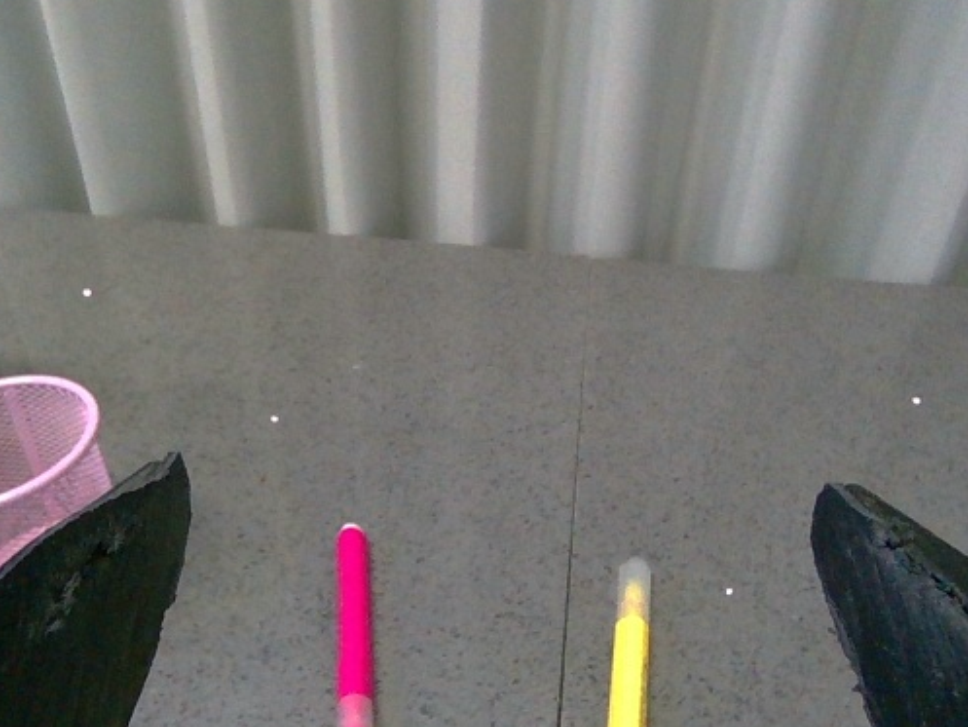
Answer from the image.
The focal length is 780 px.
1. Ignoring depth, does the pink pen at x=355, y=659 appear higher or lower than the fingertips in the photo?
Lower.
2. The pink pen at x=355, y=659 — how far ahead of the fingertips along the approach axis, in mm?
139 mm.
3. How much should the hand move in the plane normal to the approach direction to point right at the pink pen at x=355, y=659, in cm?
Left 4.5 cm and down 22.2 cm.
